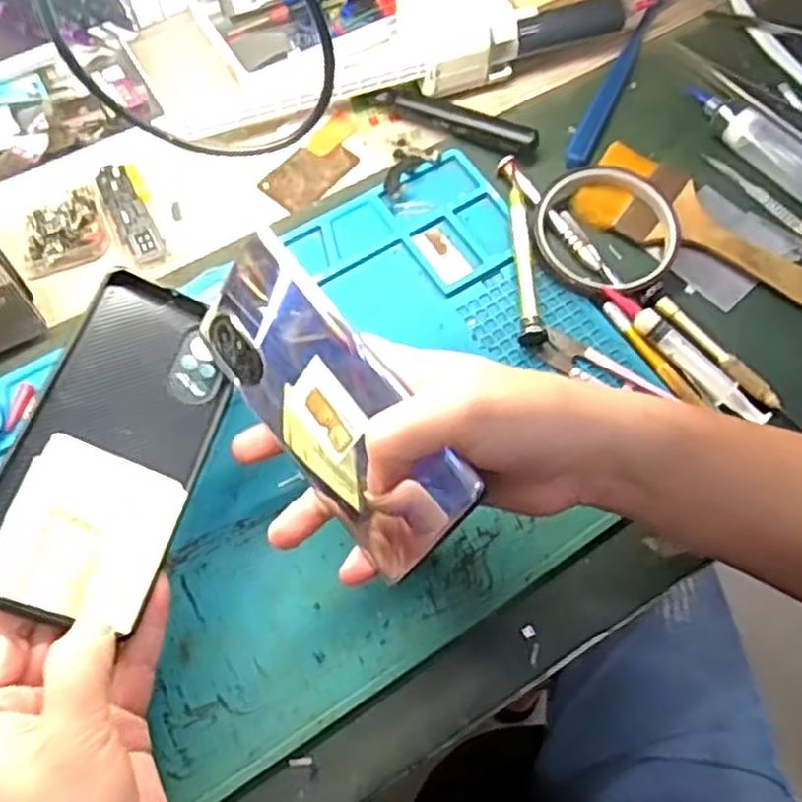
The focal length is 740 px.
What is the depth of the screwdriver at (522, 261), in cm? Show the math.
Opposite edges: (509, 156), (534, 348)
Real size across the view: about 11.6 cm
Apparent size = sqrt((534 - 509)^2 + (348 - 156)^2) = 194 px
Depth = focal length * real size / apparent size = 740 * 11.6 / 194 = 44.2 cm
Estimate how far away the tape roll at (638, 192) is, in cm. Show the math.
Opposite edges: (531, 230), (680, 230)
Real size across the view: about 9.0 cm
Apparent size = 680 - 531 = 149 px
Depth = focal length * real size / apparent size = 740 * 9.0 / 149 = 44.7 cm
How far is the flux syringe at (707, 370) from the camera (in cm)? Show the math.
Opposite edges: (636, 315), (761, 424)
Real size across the view: about 9.2 cm
Apparent size = sqrt((761 - 636)^2 + (424 - 315)^2) = 166 px
Depth = focal length * real size / apparent size = 740 * 9.2 / 166 = 41.0 cm
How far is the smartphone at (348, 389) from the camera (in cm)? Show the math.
Opposite edges: (228, 272), (442, 540)
Real size across the view: about 15.4 cm
Apparent size = sqrt((442 - 228)^2 + (540 - 272)^2) = 343 px
Depth = focal length * real size / apparent size = 740 * 15.4 / 343 = 33.2 cm
